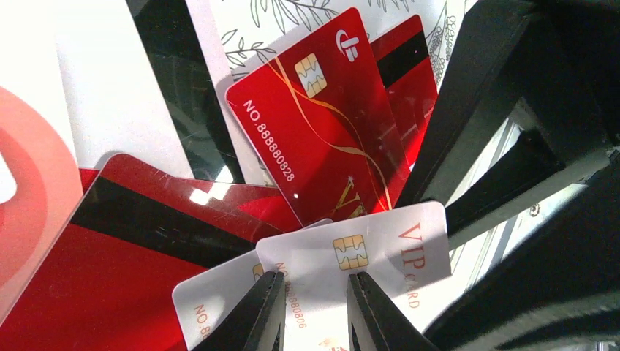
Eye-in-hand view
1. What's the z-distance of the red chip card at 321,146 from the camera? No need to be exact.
about 10 centimeters
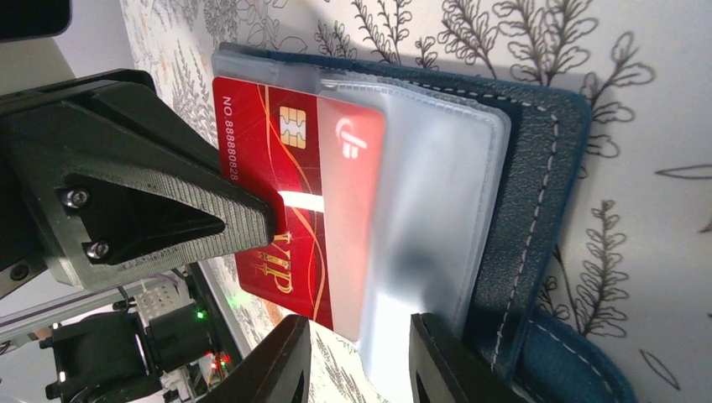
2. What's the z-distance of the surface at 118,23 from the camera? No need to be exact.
about 44 centimeters
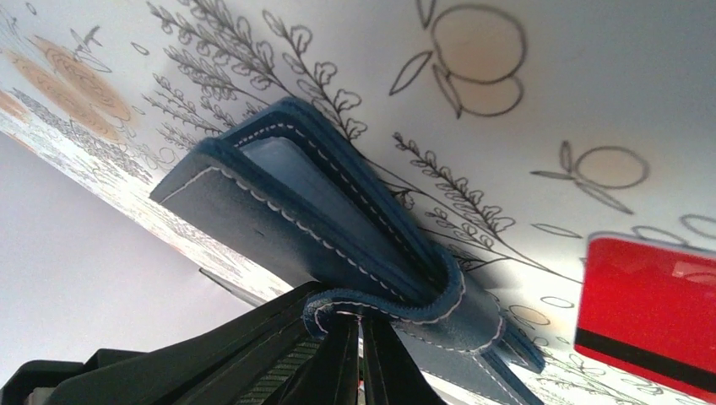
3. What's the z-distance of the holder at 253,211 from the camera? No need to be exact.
about 7 centimeters
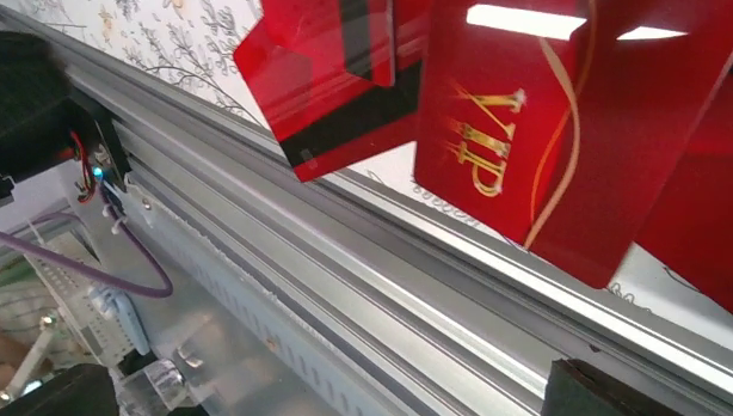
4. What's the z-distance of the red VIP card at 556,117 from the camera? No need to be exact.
about 10 centimeters
